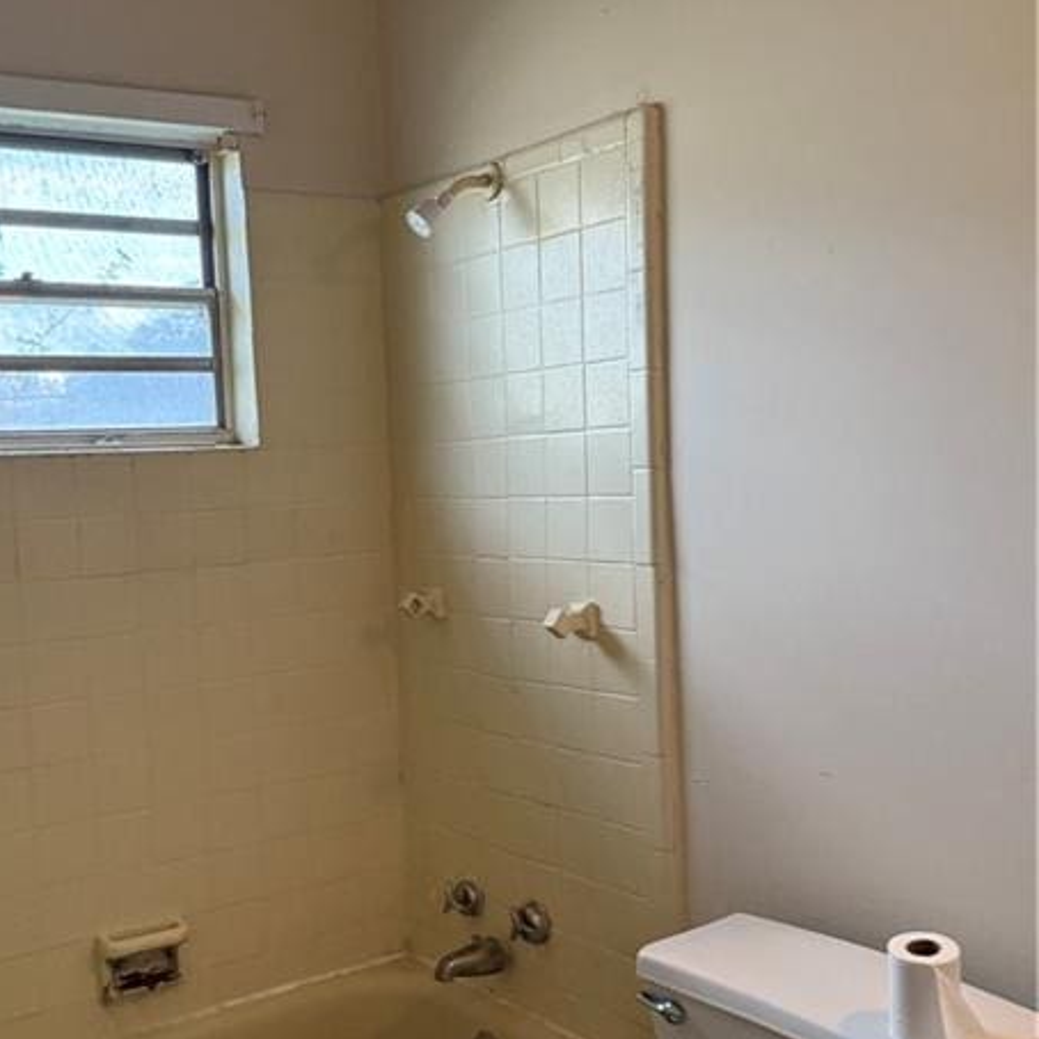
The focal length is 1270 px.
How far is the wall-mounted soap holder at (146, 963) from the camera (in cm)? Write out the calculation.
Edges: (94, 960), (188, 939)
Actual span ≈ 18.0 cm
Span in pixels = √((188 - 94)² + (960 - 939)²) = 96 px
Distance from the camera = focal length × actual span / span in pixels = 1270 × 18.0 / 96 = 238.1 cm
